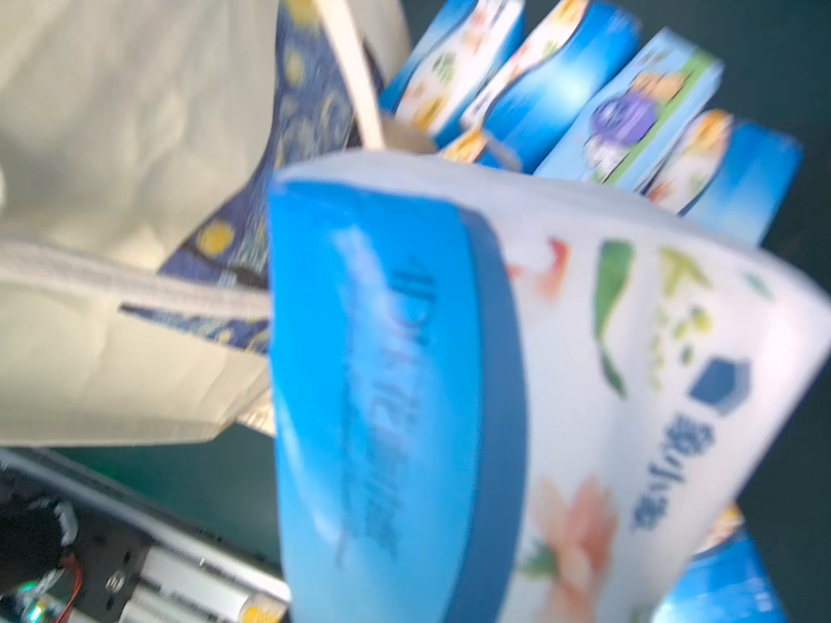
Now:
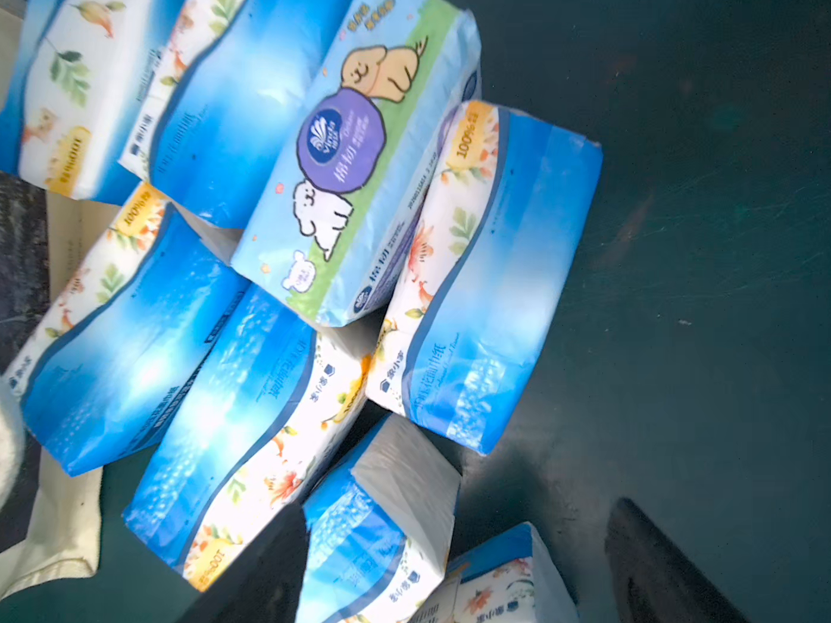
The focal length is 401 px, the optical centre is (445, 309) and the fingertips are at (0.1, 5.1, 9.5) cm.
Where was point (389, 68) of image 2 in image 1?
[661, 86]
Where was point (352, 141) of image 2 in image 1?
[632, 118]
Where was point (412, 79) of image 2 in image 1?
[676, 93]
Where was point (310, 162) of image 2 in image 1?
[599, 127]
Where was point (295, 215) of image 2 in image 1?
[583, 156]
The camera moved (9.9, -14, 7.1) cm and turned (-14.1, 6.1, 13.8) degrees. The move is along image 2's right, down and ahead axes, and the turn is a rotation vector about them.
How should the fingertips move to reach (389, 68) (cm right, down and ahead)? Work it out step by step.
Same point in image 1: (661, 86)
Lens distortion: small
With the camera's turn undone = (661, 86) rotated by (14.1, -6.1, -13.8) degrees = (567, -102)
Disparity in x = 567 − 389 = 178 px
Pixels from centre = 567 − 445 = 122 px
Depth = (focal length × move right − pixels from centre × move ahead) / disparity = (401 × 9.9 − 122 × 7.1) / 178 = (3969.9 − 866.2) / 178 = 3103.7 / 178 = 17.4 cm
Right of the camera ≈ -2.4 cm
Down from the camera ≈ -9.8 cm
From the fingertips = (right, down, depth) − fingertips = (-2.4, -9.8, 17.4) − (0.1, 5.1, 9.5) = (-2.5, -14.9, 7.9) cm
Is that point where the fingertips would close? no
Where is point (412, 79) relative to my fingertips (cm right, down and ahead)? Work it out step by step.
Same point in image 1: (676, 93)
Lens distortion: small
With the camera's turn undone = (676, 93) rotated by (14.1, -6.1, -13.8) degrees = (584, -95)
Disparity in y = -95 − 79 = -174 px
Pixels from centre = -95 − 309 = -404 px
Depth = (focal length × move down − pixels from centre × move ahead) / disparity = (401 × (-14) − (-404) × 7.1) / (-174) = (-5614 − (-2868.4)) / (-174) = -2745.6 / (-174) = 15.8 cm
Right of the camera ≈ -1.3 cm
Down from the camera ≈ -8.5 cm
From the fingertips = (right, down, depth) − fingertips = (-1.3, -8.5, 15.8) − (0.1, 5.1, 9.5) = (-1.4, -13.6, 6.3) cm
Is that point where the fingertips would close? no
